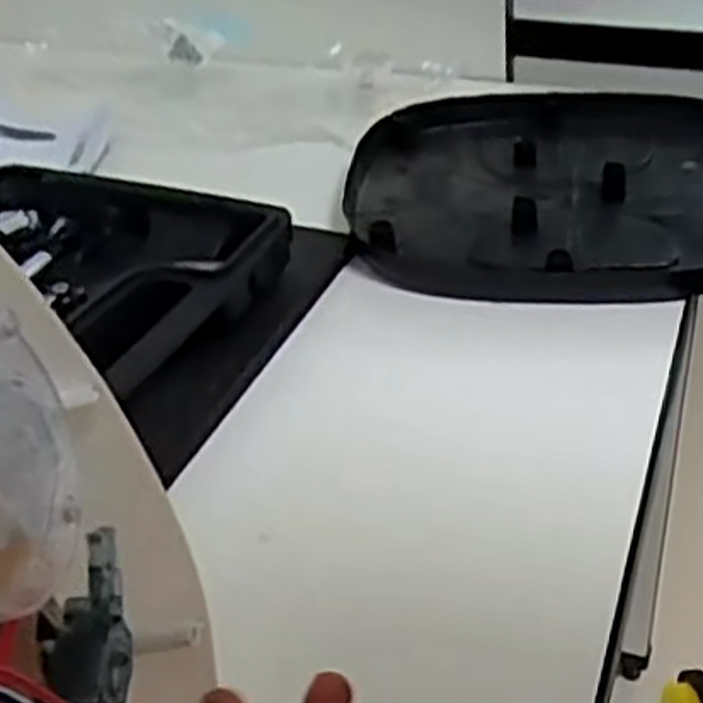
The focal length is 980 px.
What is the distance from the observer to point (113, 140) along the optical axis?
23.66 inches

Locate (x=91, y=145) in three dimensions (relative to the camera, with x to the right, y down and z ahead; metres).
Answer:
(-0.148, -0.117, 0.593)

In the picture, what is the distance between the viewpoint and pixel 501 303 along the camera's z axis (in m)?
0.435

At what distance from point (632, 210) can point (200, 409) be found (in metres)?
0.236

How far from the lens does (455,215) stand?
0.494m

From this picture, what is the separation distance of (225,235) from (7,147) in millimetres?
201

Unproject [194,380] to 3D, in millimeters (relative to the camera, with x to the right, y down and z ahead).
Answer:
(-59, 12, 386)

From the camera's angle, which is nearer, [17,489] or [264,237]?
[17,489]

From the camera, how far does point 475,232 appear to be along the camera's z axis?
477 millimetres

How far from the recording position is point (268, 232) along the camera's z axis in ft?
1.407

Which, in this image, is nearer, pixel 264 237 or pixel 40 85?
pixel 264 237

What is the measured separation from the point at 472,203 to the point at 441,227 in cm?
2.6

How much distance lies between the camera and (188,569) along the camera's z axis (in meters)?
0.254

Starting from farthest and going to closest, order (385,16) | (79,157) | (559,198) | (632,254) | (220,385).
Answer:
(385,16), (79,157), (559,198), (632,254), (220,385)

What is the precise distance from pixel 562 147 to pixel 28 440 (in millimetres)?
432

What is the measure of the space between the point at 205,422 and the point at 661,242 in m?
0.226

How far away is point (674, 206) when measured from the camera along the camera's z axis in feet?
1.583

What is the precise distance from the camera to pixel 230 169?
0.593 m

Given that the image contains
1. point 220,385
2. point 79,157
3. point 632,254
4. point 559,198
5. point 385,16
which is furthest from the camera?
point 385,16

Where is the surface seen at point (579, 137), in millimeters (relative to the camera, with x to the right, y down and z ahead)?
(131, -123, 560)

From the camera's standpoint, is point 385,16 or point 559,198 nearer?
point 559,198

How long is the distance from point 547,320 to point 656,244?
6.8 centimetres

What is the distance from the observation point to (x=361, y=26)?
69.6cm
